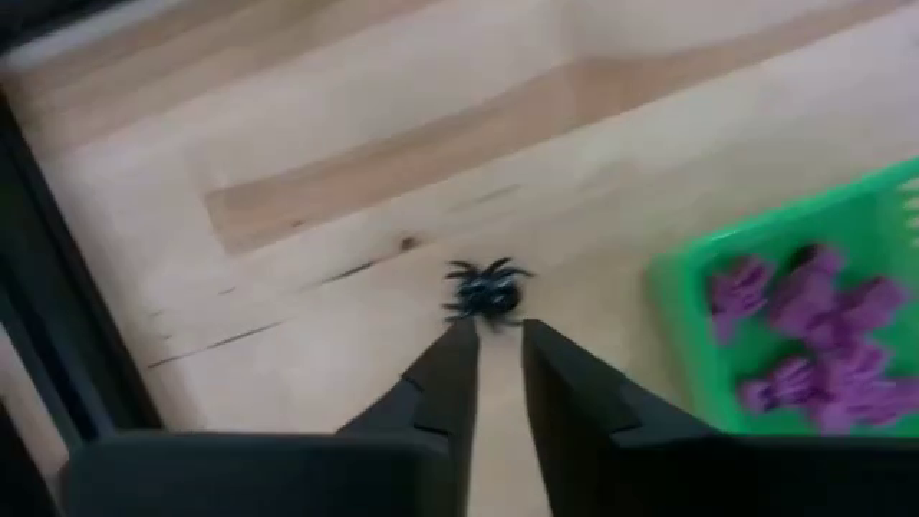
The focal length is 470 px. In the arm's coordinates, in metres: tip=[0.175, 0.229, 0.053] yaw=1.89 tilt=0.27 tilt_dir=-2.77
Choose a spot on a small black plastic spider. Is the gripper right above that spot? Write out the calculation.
Small black plastic spider: pixel (486, 293)
Going straight down, the gripper lands at: (493, 301)
Offset right in the picture: about -0.003 m
Offset up in the picture: about 0.003 m
Picture right, in the arm's axes = (cos(yaw), sin(yaw)) = (cos(1.89), sin(1.89)) = (-0.314, 0.949)
Picture up, in the arm's axes = (-sin(yaw), cos(yaw)) = (-0.949, -0.314)
Move = offset right * picture right + offset up * picture up = -0.003 * (-0.314, 0.949) + 0.003 * (-0.949, -0.314) = (-0.002, -0.004) m
Target = tip + move = (0.175, 0.229) + (-0.002, -0.004) = (0.173, 0.225) m
Distance to move = sqrt((-0.002)^2 + (-0.004)^2) = 0.004 m
Lined up (within 0.02 m)? 0.004 < 0.02, so yes
